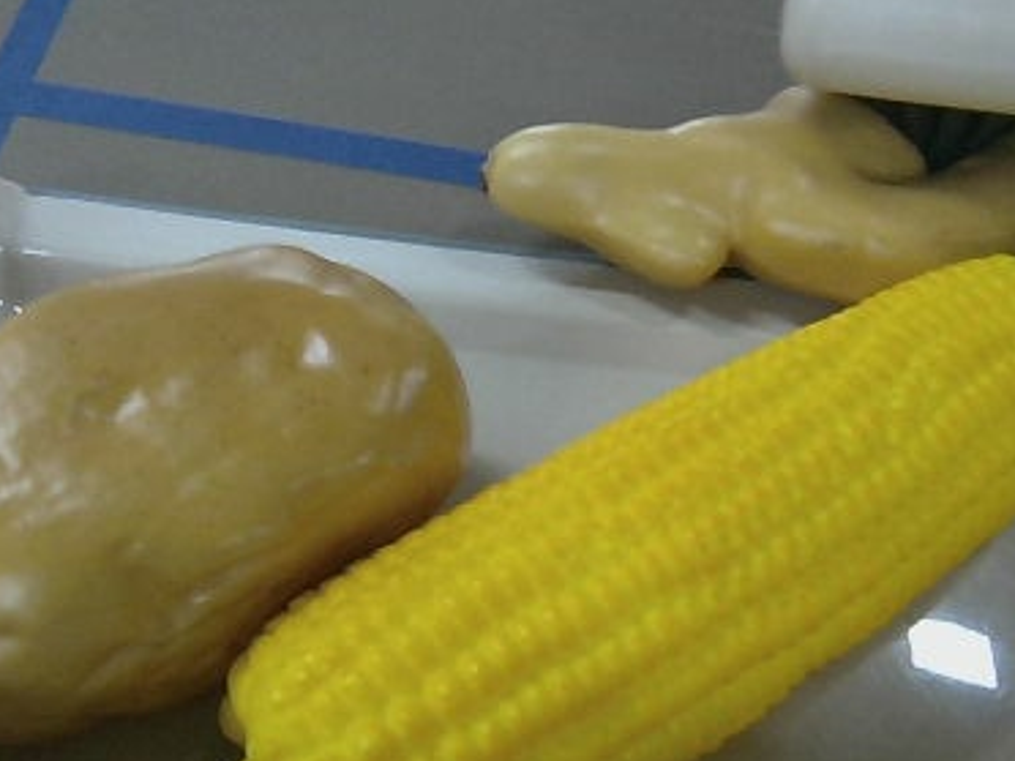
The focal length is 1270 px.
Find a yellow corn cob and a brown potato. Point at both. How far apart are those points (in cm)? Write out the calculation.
Yellow corn cob: pixel (574, 634), depth ≈ 16.7 cm
Brown potato: pixel (167, 445), depth ≈ 17.4 cm
Gap in the image plane ≈ 6.1 cm
Depth gap = 17.4 - 16.7 = 0.7 cm
Distance = sqrt(gap in the image plane^2 + depth gap^2) = sqrt(6.1^2 + 0.7^2) = 6.1 cm
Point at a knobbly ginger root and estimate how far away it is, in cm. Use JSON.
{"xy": [806, 192], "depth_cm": 23.2}
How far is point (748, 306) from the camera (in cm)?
24.8
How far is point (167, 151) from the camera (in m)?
0.269
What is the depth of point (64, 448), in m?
0.173
